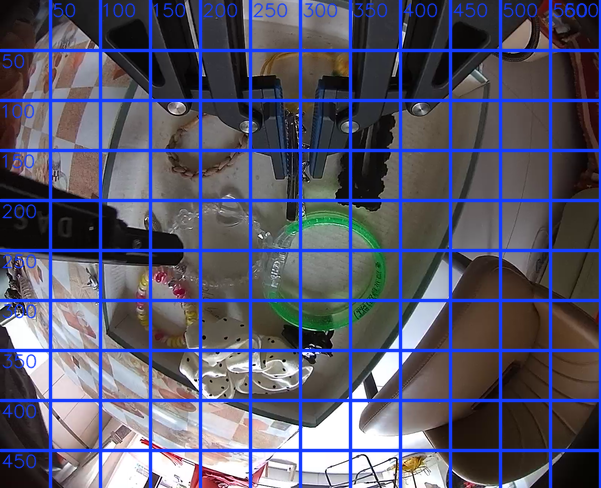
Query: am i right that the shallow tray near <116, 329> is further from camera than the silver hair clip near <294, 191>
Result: Yep.
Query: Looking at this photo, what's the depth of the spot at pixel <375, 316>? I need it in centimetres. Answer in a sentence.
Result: Looking through the camera, the spot at pixel <375, 316> is about 14.6 cm away.
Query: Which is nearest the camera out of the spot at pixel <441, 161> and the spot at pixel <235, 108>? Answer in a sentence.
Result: Of the spot at pixel <441, 161> and the spot at pixel <235, 108>, the shallower in depth is the spot at pixel <235, 108>.
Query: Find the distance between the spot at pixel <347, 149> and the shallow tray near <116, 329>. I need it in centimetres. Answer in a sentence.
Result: The Euclidean distance from the spot at pixel <347, 149> to the shallow tray near <116, 329> measures 24.9 cm.
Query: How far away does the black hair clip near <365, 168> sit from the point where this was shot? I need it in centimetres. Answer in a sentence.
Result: The depth of the black hair clip near <365, 168> is 12.8 cm.
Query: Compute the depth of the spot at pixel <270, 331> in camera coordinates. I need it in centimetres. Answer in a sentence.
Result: Measured from the camera, the spot at pixel <270, 331> is 16.1 cm away.
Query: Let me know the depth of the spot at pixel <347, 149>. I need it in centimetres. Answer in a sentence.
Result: From where the picture was taken, the spot at pixel <347, 149> is about 12.8 cm away.
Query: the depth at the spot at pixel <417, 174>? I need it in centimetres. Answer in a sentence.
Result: Along the camera's viewing axis, the spot at pixel <417, 174> is 13.2 cm out.
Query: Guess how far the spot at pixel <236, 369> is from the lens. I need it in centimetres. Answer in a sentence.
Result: Looking through the camera, the spot at pixel <236, 369> is about 13.6 cm away.
